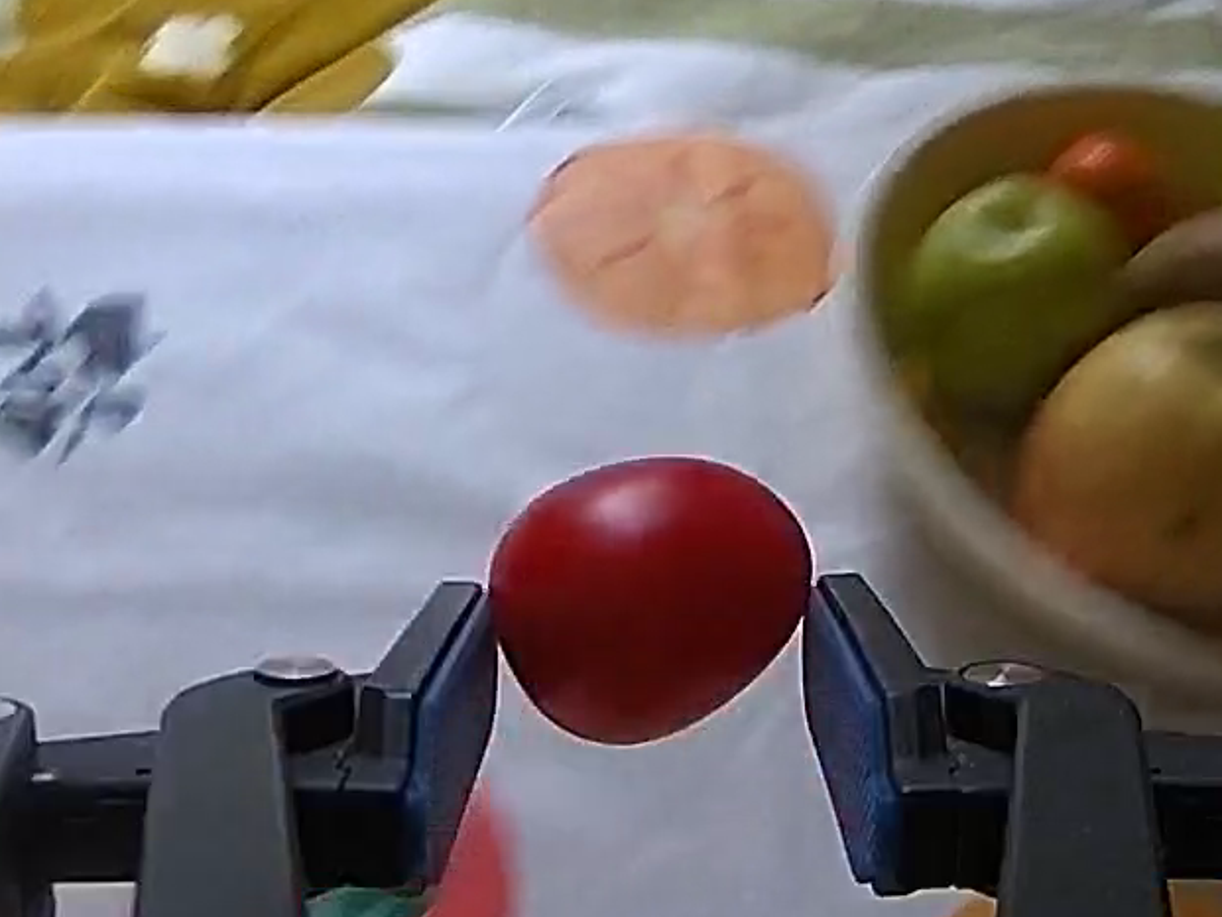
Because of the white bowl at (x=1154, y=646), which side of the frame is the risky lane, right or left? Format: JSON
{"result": "right"}
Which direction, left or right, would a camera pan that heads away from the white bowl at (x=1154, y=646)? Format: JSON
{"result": "left"}
